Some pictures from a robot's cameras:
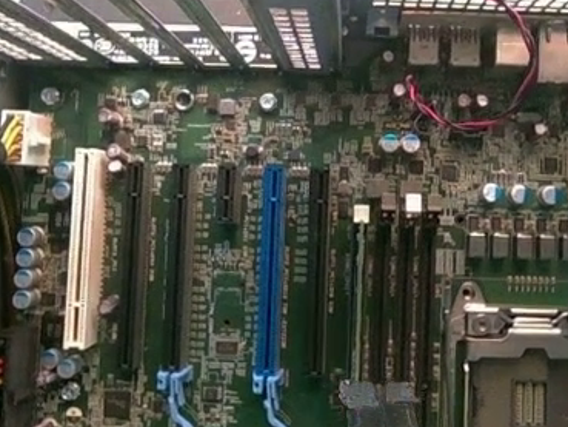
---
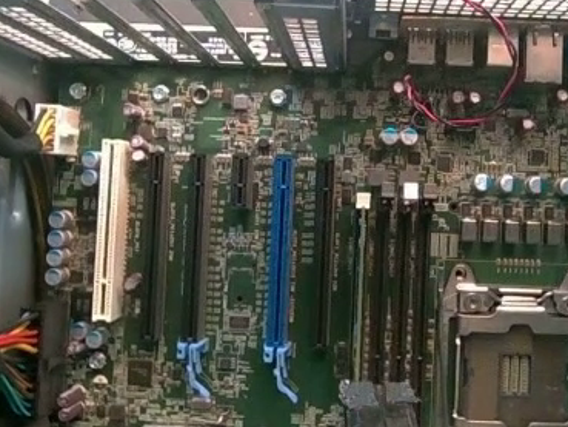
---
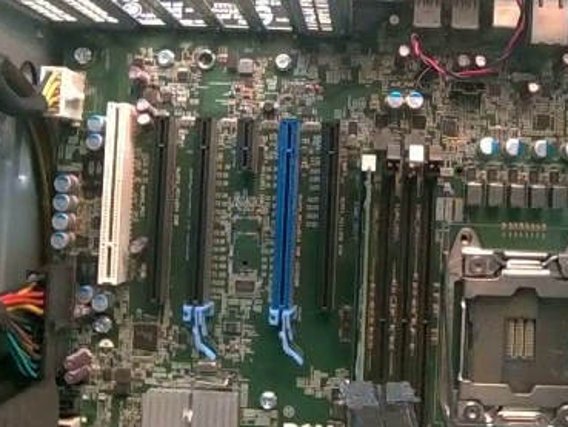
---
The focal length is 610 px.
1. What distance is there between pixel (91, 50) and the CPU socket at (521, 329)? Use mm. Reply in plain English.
Roughly 254 mm.
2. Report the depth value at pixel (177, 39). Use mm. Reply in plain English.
It's roughly 305 mm from the lens.
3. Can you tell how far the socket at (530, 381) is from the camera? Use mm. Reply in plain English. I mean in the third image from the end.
263 mm or so.
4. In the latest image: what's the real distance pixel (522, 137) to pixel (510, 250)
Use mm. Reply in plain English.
roughly 56 mm
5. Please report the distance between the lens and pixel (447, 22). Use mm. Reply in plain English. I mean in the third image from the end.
Estimated at 243 mm.
